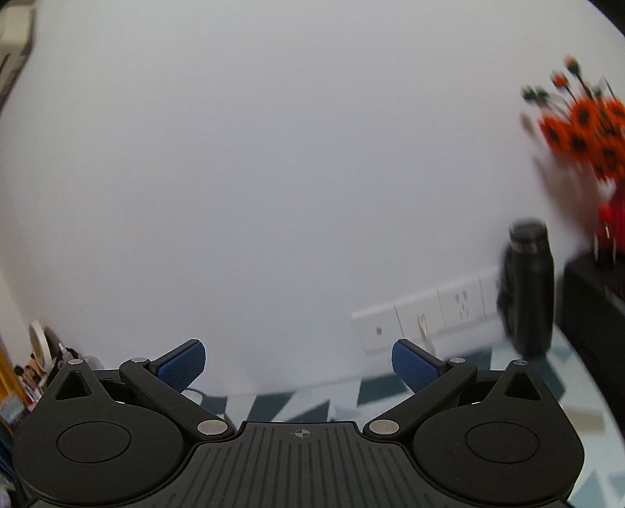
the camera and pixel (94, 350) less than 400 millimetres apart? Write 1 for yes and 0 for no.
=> 0
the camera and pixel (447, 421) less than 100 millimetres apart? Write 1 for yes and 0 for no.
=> 1
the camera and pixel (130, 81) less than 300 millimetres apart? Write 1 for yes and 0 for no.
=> 0
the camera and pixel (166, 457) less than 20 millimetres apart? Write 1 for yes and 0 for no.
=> 0
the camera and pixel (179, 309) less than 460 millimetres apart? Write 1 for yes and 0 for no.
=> 0
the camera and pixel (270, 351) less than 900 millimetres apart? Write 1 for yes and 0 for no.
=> 1
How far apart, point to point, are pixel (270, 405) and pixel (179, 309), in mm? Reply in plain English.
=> Around 313 millimetres, point to point.
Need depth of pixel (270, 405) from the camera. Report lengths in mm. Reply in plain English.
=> Looks like 634 millimetres.
